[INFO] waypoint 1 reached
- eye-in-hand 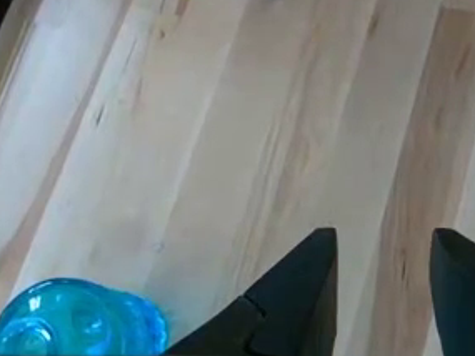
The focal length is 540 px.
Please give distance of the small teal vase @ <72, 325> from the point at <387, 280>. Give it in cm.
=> About 17.3 cm.
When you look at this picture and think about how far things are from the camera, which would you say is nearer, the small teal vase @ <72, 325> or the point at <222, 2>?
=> The small teal vase @ <72, 325>.
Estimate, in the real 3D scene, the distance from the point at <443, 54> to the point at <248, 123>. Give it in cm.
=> About 14.0 cm.
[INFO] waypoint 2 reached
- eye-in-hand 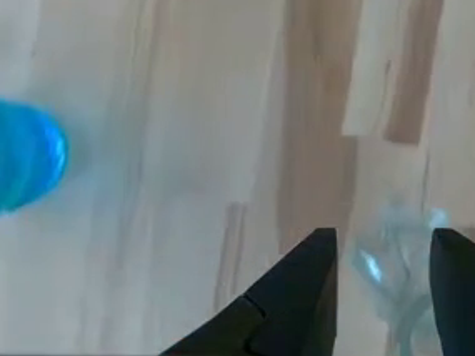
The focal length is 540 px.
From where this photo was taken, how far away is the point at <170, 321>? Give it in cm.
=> About 32.6 cm.
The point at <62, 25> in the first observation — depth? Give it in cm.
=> About 43.2 cm.
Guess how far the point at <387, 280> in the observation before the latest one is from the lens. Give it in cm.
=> About 32.0 cm.
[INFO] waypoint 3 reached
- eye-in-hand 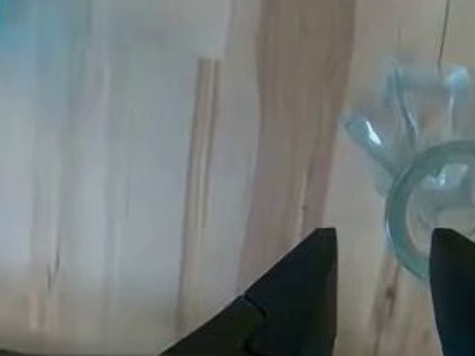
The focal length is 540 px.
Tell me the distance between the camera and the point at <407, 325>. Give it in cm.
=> About 26.4 cm.
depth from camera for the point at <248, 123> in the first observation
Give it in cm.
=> About 37.0 cm.
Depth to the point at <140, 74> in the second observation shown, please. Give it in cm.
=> About 31.7 cm.
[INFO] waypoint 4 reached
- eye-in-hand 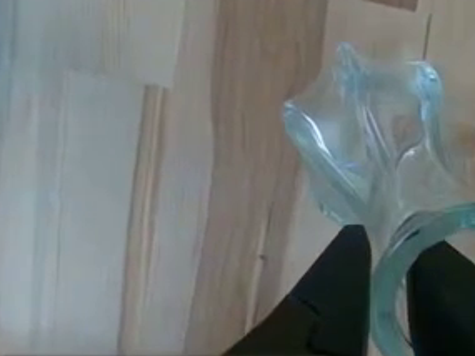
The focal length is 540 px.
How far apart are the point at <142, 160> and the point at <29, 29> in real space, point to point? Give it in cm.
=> About 6.7 cm.
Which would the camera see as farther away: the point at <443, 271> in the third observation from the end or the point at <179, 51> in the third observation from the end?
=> The point at <179, 51> in the third observation from the end.
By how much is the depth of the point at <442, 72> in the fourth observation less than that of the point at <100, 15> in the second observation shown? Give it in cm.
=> 12.0 cm.
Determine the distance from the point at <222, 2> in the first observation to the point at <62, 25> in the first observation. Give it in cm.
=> About 12.4 cm.
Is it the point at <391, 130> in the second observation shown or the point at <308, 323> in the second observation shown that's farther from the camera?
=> The point at <391, 130> in the second observation shown.
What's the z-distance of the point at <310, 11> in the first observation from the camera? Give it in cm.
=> About 37.6 cm.
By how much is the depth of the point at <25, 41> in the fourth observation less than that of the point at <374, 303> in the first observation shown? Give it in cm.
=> 9.0 cm.
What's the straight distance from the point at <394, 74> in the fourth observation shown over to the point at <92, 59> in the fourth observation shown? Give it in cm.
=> About 11.9 cm.
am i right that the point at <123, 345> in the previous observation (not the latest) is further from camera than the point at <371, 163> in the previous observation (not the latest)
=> Yes.
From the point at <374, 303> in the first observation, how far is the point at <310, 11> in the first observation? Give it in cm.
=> About 20.5 cm.
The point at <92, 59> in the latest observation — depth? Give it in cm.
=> About 22.6 cm.
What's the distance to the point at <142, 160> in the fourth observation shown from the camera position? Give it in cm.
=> About 23.3 cm.
